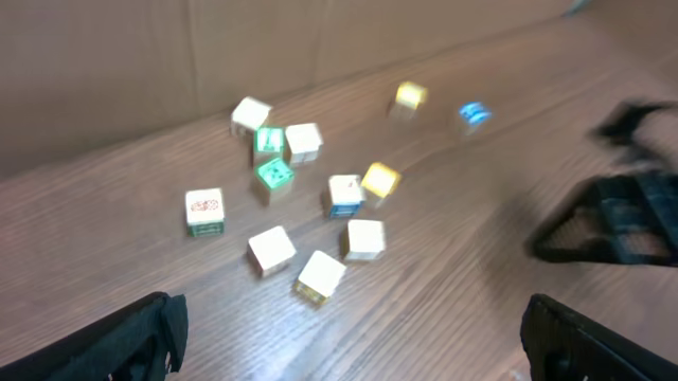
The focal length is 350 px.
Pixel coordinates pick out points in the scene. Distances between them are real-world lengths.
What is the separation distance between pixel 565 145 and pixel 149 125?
0.572m

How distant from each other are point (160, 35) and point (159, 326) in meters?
0.284

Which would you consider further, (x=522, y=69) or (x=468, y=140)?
(x=522, y=69)

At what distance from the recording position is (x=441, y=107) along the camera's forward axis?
0.500m

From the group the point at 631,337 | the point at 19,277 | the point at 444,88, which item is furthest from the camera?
the point at 444,88

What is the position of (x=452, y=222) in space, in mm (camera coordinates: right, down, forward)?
(131, 36, 399)

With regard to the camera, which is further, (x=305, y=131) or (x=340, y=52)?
(x=340, y=52)

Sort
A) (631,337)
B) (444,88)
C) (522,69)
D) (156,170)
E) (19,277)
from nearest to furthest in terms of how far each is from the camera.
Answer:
(19,277) < (156,170) < (631,337) < (444,88) < (522,69)

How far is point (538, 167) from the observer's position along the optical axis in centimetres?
48.5

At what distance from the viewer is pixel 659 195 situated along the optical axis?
252 mm

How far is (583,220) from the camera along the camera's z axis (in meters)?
0.274

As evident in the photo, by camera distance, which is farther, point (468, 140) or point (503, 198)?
point (468, 140)

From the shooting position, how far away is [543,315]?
8.3 cm

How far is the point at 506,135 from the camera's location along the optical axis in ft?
1.653

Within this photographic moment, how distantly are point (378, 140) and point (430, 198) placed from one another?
0.098 metres

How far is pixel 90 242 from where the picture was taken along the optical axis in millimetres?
294

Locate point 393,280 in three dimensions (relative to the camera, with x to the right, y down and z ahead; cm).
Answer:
(5.3, 9.0, 34.5)

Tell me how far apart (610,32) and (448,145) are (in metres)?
0.654

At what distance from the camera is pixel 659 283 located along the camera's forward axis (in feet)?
1.408

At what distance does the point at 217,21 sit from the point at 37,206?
0.228 m

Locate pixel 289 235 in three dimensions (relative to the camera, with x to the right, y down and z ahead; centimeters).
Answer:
(-5.0, 4.4, 34.2)

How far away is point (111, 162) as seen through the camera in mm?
336

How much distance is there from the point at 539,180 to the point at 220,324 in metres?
0.438
